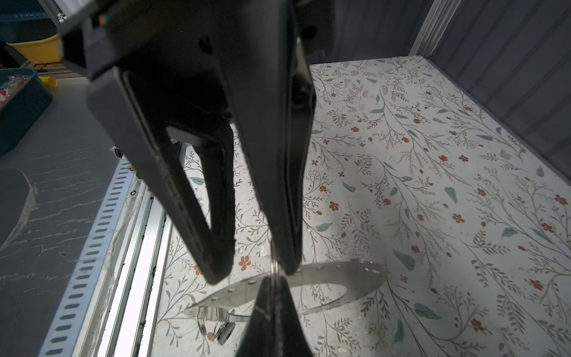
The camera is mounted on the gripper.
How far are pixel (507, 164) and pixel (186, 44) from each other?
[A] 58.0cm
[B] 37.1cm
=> A
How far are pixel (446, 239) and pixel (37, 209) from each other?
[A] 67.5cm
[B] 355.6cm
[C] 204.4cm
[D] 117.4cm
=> A
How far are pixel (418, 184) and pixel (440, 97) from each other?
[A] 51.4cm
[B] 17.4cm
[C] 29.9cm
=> C
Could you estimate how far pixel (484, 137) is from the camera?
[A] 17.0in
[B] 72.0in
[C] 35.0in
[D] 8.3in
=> A
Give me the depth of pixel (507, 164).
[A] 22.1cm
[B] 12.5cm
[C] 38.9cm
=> C
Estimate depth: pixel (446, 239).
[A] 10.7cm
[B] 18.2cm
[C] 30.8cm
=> C
